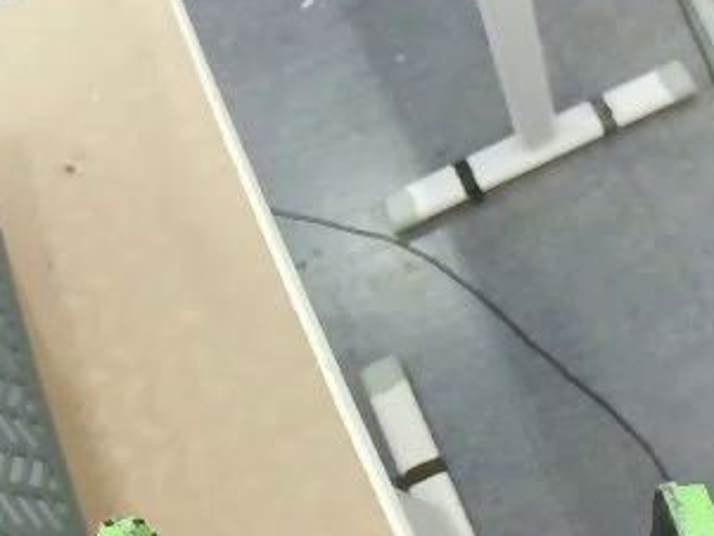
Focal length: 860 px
Measured in 3D, the distance from the point at <53, 371> to the point at <378, 240> is 97.5 cm.
The range from the camera to the point at <387, 235> is 130.3 cm.
The point at <72, 442> lies at roughly 33.2 cm from the camera.
The camera is separated from the point at <51, 482> by 31.0 cm.
The straight-line distance between the point at <634, 276> and the point at <72, 442> is 97.5 cm.
Along the camera's viewing axis, the point at <634, 276> is 116.6 cm out.
